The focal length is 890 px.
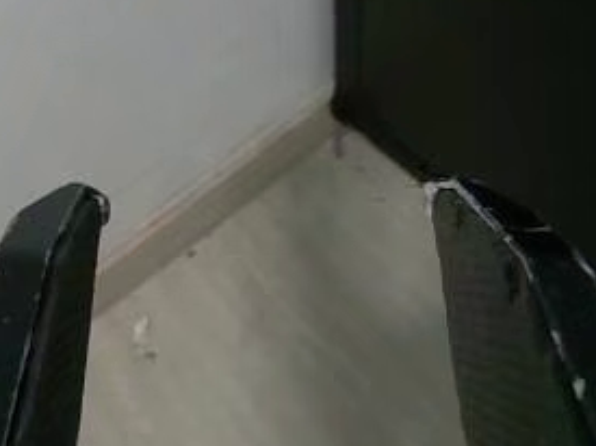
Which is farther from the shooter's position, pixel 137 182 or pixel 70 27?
pixel 137 182

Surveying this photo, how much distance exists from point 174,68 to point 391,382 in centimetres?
35.0

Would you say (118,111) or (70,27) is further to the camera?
(118,111)

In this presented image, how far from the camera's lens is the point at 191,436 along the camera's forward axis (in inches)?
31.85

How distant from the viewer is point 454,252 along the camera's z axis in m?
0.111

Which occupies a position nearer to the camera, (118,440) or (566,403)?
(566,403)

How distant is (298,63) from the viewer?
2.623 ft

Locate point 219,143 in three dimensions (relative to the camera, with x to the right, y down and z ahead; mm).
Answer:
(-70, -72, 803)

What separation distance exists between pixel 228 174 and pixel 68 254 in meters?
0.760

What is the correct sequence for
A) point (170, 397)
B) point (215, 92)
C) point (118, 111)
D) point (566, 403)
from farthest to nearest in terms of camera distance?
point (170, 397) → point (215, 92) → point (118, 111) → point (566, 403)

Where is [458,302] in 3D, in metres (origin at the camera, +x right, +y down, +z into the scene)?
(0.019, 0.009, 0.109)

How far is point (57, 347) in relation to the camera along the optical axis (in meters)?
0.083

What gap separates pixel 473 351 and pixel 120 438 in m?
0.748

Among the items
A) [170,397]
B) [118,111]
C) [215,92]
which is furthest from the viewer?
[170,397]

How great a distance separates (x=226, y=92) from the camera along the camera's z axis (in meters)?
0.752

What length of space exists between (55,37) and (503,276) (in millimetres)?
503

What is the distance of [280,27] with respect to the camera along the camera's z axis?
0.737 m

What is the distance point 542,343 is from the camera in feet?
0.268

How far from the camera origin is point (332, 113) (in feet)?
2.899

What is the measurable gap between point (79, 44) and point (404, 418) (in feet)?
1.458

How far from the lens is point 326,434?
2.658 ft

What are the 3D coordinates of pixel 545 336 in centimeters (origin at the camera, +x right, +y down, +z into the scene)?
(2.1, 1.0, 8.2)

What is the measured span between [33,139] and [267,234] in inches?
12.90
